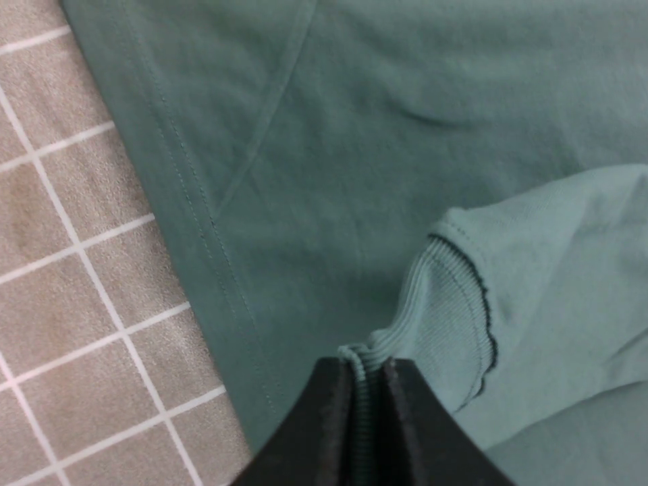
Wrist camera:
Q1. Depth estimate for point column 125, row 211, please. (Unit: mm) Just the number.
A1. 257

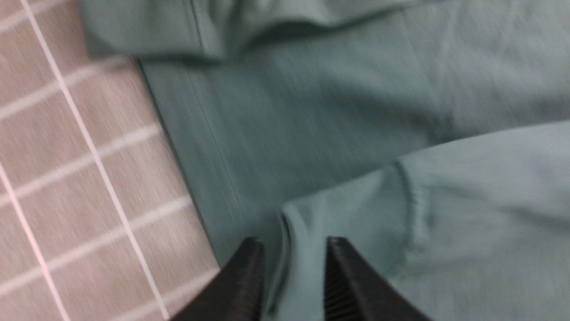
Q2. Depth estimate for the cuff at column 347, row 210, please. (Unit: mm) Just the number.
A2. 215

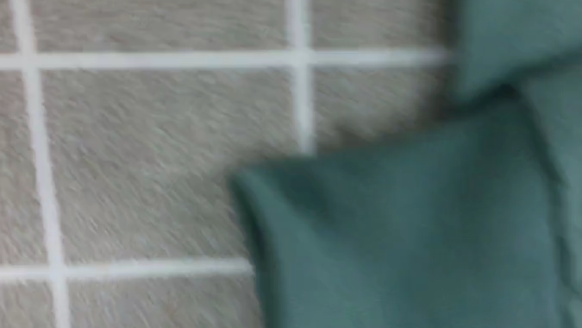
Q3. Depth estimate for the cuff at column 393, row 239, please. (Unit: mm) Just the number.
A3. 155

